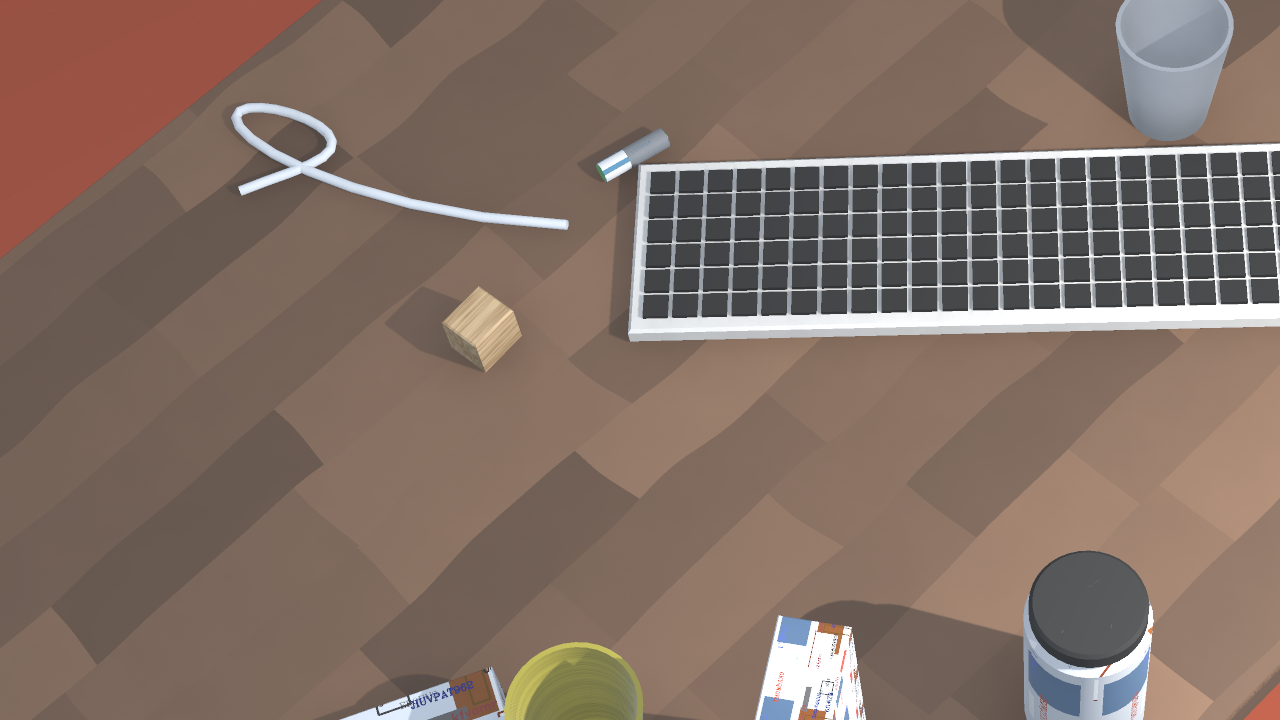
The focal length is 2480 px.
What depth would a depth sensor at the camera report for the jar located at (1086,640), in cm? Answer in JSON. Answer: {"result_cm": 129}
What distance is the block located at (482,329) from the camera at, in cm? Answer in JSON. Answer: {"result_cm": 157}
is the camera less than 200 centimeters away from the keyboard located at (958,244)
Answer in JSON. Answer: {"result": true}
